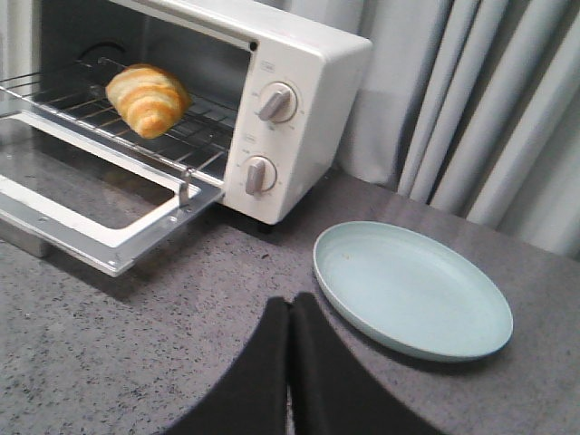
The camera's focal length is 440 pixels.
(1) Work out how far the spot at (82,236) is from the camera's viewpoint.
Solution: About 35.5 cm
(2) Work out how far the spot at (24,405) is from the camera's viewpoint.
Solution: About 25.9 cm
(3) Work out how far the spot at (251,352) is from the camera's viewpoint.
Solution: About 8.5 cm
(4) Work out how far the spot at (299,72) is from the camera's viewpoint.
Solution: About 38.6 cm
